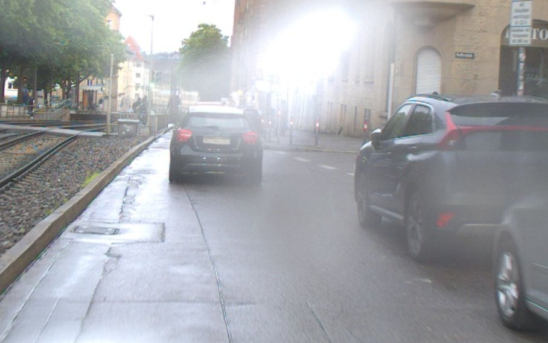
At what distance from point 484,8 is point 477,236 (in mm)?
22858

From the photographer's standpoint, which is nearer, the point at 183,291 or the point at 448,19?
the point at 183,291

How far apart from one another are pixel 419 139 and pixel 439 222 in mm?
811

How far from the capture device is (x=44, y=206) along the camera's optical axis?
12.9m

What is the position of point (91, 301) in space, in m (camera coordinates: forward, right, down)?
(7.48, -1.40, 0.94)

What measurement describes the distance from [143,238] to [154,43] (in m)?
33.7

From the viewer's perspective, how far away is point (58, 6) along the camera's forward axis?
78020mm

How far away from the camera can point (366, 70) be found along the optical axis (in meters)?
39.8

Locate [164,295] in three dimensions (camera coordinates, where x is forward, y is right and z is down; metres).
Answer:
(7.69, -0.86, 0.92)

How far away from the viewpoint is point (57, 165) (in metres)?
22.3

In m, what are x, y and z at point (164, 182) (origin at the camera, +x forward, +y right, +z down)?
(17.68, -1.99, 0.18)

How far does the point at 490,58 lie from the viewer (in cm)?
3136

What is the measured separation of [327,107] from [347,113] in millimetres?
6301

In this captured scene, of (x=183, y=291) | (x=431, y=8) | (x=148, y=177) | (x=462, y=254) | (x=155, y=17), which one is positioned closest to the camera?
(x=183, y=291)

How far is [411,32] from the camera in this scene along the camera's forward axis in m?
32.3

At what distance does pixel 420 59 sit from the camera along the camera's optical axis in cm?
3248

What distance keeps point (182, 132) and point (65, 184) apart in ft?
7.76

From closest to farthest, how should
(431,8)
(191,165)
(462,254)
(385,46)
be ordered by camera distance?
1. (462,254)
2. (191,165)
3. (431,8)
4. (385,46)

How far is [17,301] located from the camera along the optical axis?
7326 millimetres

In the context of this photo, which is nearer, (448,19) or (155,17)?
(448,19)

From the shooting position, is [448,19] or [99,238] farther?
[448,19]

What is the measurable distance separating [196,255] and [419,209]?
2.21m

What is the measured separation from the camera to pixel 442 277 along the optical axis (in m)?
9.11
